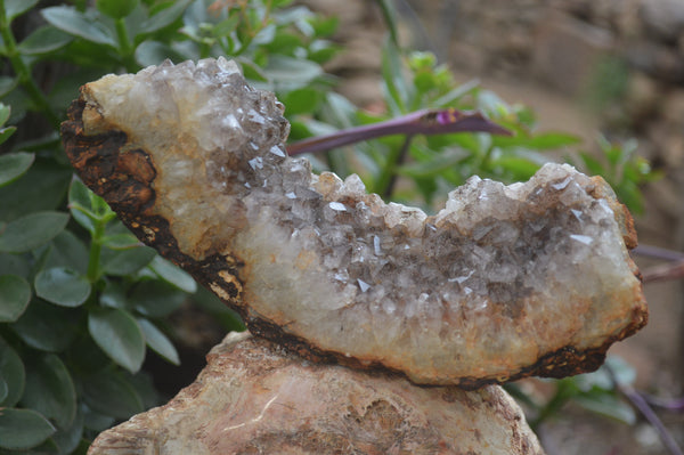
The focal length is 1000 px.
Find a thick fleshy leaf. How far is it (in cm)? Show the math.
Position in the image: (50, 390)
Endpoints: (38, 358), (66, 428)
Span in the image = √((66 - 38)² + (428 - 358)²) = 75 px
Actual span ≈ 3.0 cm
Depth = focal length · actual span / span in the image = 1000 · 3.0 / 75 = 40.0 cm
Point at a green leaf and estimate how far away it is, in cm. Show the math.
Position in the image: (537, 140)
Endpoints: (491, 141), (580, 140)
Span in the image = √((580 - 491)² + (141 - 140)²) = 89 px
Actual span ≈ 4.9 cm
Depth = focal length · actual span / span in the image = 1000 · 4.9 / 89 = 55.1 cm
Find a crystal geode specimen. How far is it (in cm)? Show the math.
Position in the image: (355, 241)
Endpoints: (63, 131), (633, 332)
Span in the image = √((633 - 63)² + (332 - 131)²) = 604 px
Actual span ≈ 20.3 cm
Depth = focal length · actual span / span in the image = 1000 · 20.3 / 604 = 33.6 cm
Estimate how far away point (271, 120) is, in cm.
34.4
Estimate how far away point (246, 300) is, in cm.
34.4
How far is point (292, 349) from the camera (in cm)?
35.1
